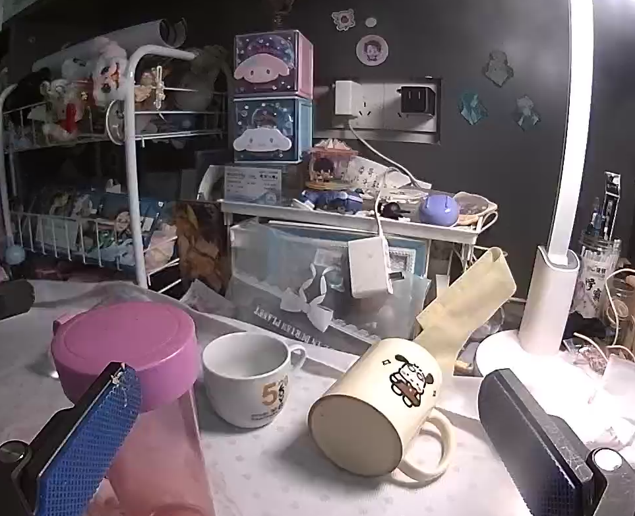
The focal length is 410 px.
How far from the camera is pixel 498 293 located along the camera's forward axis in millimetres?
443

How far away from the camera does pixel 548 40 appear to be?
45.3 cm

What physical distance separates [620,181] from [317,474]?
0.504m

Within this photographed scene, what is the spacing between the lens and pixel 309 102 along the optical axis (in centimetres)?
53.7

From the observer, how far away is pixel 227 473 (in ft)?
0.940

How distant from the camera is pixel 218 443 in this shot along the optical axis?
12.56 inches

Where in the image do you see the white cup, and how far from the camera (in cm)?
(246,385), 30.9 cm

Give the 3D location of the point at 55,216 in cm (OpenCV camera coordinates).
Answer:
(-41.9, -6.5, 55.2)

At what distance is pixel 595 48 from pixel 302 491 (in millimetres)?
649

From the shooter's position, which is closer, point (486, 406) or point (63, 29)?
point (486, 406)

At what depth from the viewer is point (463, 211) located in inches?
17.46

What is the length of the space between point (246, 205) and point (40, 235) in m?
0.370

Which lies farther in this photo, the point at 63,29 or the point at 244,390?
the point at 63,29

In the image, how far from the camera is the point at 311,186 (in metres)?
0.519

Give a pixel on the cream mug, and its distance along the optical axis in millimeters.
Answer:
[385, 412], 262 millimeters

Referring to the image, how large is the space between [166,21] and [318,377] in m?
0.493

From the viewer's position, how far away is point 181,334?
0.175 m

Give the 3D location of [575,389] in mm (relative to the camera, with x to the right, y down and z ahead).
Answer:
(266, 136, 343)

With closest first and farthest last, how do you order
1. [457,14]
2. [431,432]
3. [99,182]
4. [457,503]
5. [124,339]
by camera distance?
[124,339], [457,503], [431,432], [457,14], [99,182]
